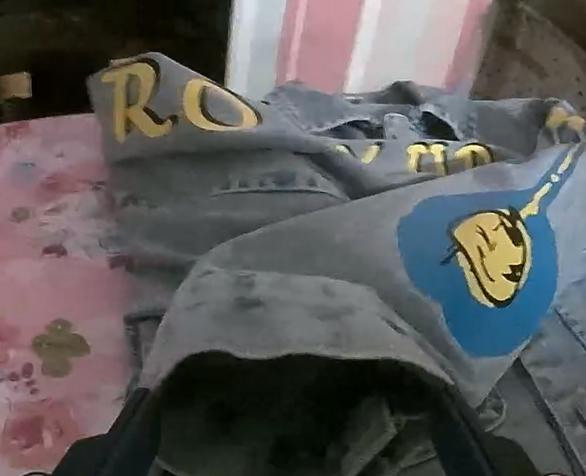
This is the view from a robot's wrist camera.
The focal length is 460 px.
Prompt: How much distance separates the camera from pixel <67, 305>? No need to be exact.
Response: approx. 0.20 metres

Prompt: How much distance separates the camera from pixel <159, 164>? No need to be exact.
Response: approx. 0.23 metres

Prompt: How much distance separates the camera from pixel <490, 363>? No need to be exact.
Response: approx. 0.18 metres

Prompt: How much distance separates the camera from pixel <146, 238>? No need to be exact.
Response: approx. 0.20 metres

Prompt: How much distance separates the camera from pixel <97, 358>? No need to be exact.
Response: approx. 0.19 metres

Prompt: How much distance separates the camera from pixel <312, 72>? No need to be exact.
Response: approx. 0.87 metres

